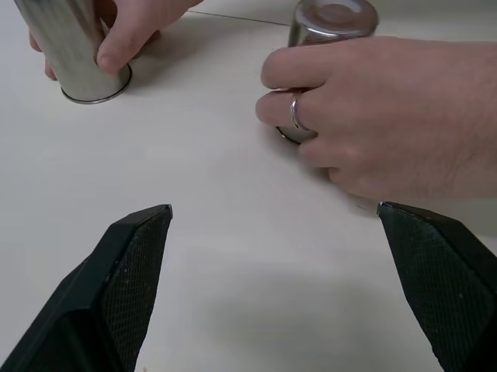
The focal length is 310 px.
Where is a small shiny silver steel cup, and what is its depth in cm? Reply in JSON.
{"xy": [66, 27], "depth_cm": 20.2}
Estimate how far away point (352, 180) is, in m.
0.163
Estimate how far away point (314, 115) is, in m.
0.157
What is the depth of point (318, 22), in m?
0.170
